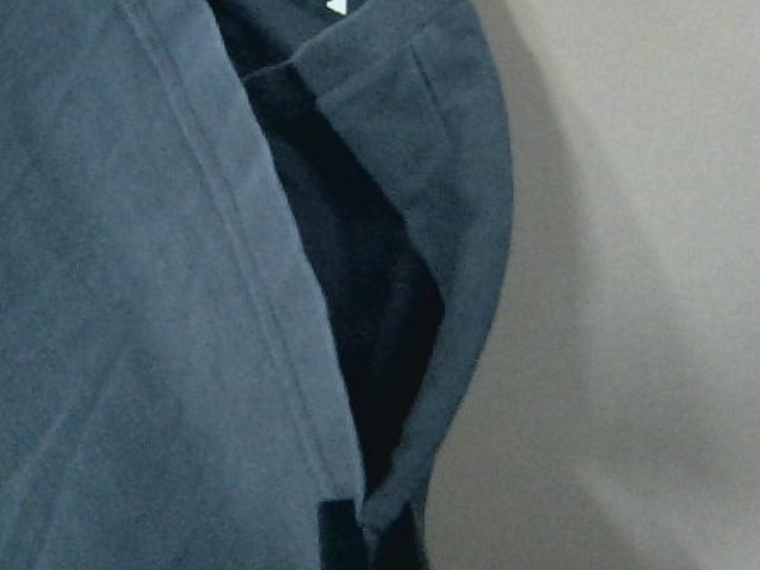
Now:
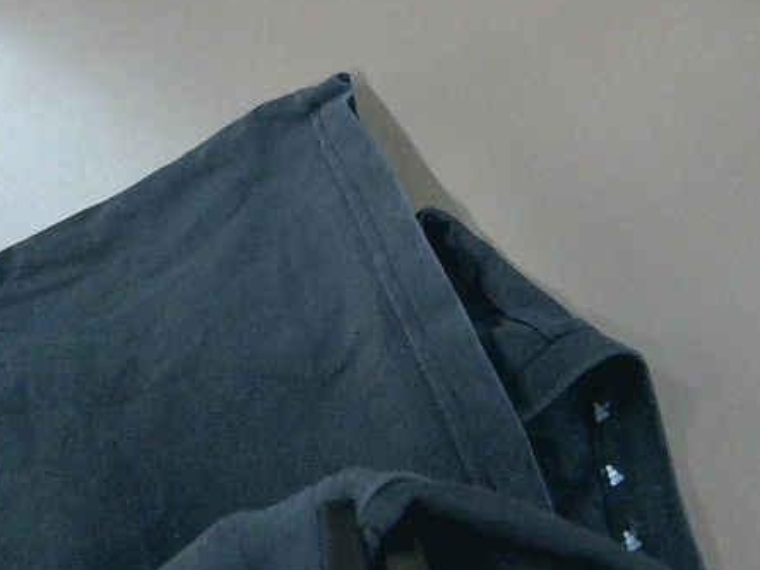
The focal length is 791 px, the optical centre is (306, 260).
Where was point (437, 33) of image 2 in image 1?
out of view
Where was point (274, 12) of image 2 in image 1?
out of view
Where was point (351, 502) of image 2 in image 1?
on the gripper
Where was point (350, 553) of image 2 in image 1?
on the gripper
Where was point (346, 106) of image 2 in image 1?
out of view
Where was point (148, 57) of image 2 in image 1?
out of view
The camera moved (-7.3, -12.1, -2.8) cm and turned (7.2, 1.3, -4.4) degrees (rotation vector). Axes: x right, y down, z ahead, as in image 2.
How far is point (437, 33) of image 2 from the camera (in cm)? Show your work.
Match in image 1: out of view, so can't triangulate
Estimated depth ≈ 32.2 cm
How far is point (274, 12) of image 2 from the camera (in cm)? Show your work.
Match in image 1: out of view, so can't triangulate
Estimated depth ≈ 35.0 cm
